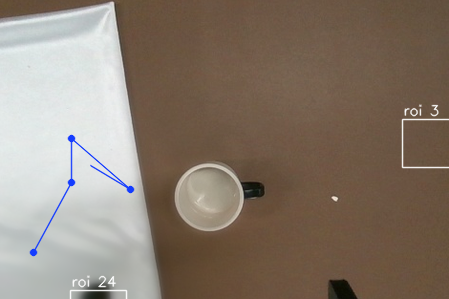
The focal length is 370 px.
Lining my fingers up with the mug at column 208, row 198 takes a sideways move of 4cm to the left.
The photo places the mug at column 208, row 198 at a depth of 59cm.
